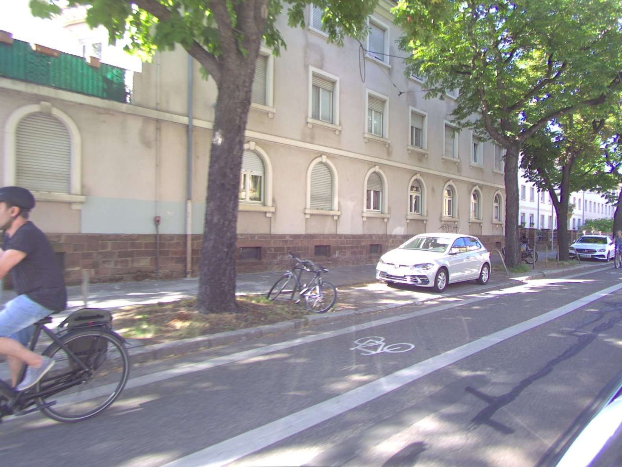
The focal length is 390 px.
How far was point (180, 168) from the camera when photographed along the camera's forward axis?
10059mm

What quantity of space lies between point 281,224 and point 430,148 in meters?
9.67

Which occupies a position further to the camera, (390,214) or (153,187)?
(390,214)

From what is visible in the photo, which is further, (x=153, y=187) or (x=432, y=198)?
(x=432, y=198)

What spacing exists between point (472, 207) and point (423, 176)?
5.13 metres

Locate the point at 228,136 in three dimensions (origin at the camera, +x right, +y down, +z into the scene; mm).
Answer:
(-1277, -1442, 5881)

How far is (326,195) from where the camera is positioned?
1398 centimetres

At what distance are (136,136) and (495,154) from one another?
20.9m

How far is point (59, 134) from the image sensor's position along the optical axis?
8.28 m

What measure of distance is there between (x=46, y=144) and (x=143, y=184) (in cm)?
214

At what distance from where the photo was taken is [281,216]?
1245cm

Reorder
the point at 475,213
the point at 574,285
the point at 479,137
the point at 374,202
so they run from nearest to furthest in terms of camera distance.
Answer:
the point at 574,285 < the point at 374,202 < the point at 479,137 < the point at 475,213

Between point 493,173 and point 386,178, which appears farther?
point 493,173

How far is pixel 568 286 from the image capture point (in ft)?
36.8

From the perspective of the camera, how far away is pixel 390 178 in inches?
644

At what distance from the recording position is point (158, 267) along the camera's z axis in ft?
31.4

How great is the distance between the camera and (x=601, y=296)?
30.7ft

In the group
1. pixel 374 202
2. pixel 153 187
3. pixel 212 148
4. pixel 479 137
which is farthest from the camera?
pixel 479 137

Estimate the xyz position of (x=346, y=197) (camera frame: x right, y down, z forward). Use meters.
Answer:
(1.31, -1.32, 14.54)

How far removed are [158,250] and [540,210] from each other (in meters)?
47.6

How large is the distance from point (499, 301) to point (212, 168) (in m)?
6.75

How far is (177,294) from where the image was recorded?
25.1 ft

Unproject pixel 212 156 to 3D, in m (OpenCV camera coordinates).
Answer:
(-1.54, -1.15, 5.95)
